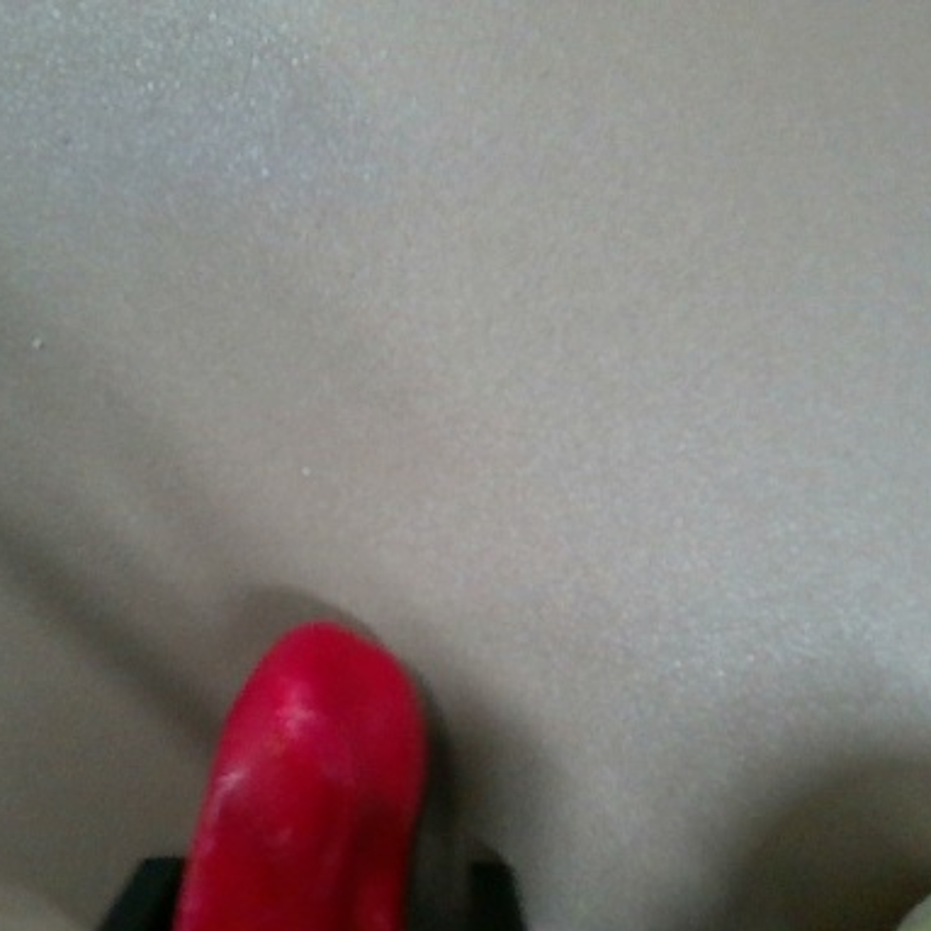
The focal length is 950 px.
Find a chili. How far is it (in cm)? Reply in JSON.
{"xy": [305, 851], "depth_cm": 11.4}
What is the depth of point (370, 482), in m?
0.134
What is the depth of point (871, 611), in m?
0.137
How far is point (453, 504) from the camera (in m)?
0.135
